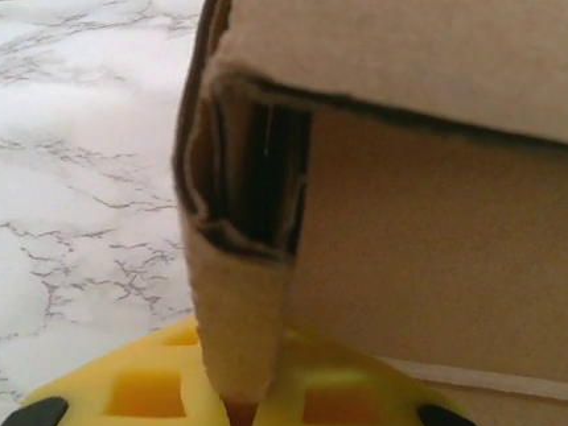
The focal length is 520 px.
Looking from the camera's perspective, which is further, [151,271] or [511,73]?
[151,271]

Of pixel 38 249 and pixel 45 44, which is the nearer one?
pixel 38 249

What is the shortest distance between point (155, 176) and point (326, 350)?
17.3 cm

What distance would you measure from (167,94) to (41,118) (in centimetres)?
6.6

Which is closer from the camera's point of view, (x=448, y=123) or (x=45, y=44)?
(x=448, y=123)

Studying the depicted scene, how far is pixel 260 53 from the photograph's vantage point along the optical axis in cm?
4.4

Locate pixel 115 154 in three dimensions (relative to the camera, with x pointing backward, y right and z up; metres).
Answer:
(-0.242, -0.081, 0.028)

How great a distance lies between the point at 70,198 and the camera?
226mm

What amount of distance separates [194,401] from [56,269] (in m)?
0.16

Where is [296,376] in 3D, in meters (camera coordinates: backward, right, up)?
(-0.073, 0.002, -0.022)

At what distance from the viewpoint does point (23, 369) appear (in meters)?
0.18

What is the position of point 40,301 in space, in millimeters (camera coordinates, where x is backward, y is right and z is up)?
(-196, -95, -35)

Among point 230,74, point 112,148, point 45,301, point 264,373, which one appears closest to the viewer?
point 230,74

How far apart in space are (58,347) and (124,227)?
2.21 inches

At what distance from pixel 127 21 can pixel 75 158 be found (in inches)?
4.46

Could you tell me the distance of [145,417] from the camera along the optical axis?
0.241ft

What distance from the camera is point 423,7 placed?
0.05 meters

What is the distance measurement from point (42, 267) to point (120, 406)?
0.509 feet

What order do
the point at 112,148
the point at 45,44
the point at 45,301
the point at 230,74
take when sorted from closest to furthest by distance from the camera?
the point at 230,74 < the point at 45,301 < the point at 112,148 < the point at 45,44

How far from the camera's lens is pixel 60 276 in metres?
0.20

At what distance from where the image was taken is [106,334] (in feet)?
0.63

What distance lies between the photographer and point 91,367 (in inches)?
2.84

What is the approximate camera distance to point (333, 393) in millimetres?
73
